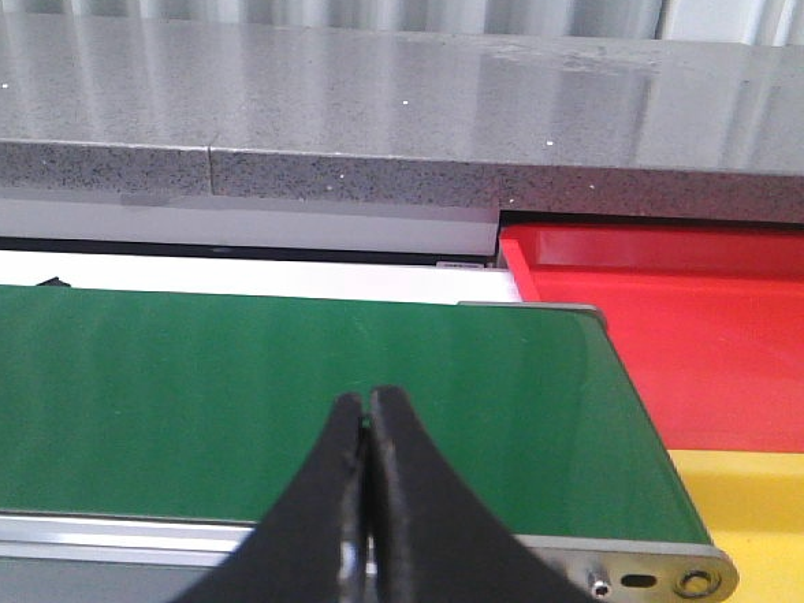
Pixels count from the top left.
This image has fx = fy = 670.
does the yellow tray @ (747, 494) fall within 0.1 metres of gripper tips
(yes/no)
no
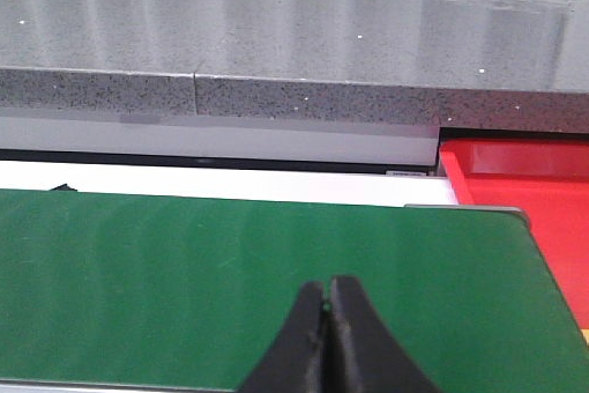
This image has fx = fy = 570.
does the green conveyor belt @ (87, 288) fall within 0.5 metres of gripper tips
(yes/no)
yes
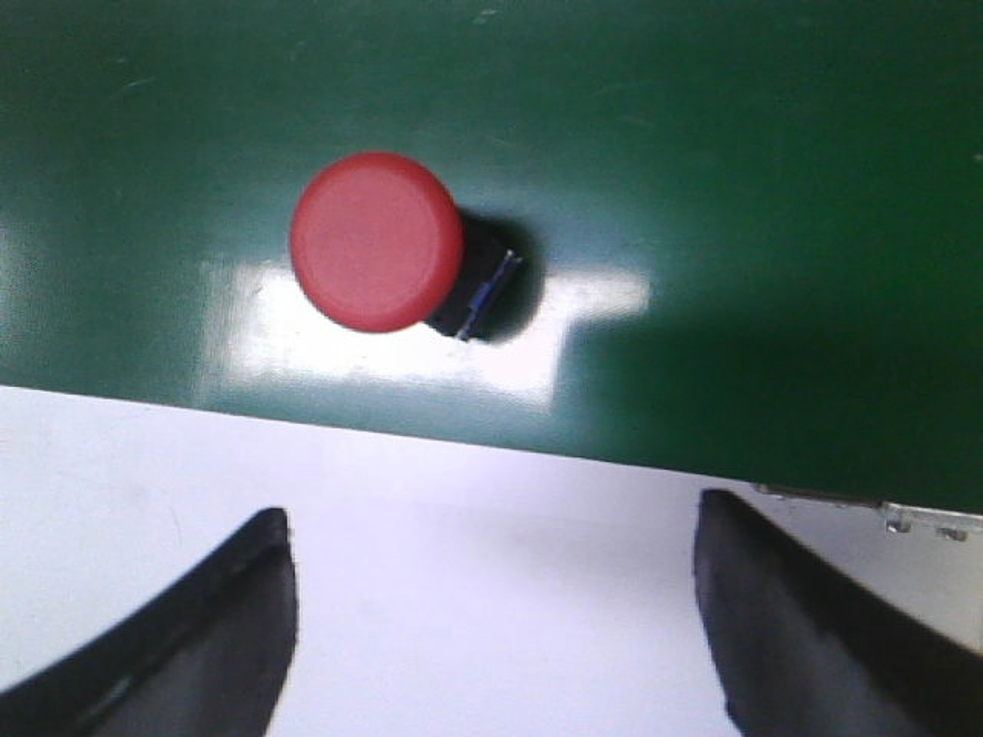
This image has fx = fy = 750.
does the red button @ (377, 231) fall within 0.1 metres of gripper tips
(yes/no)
yes
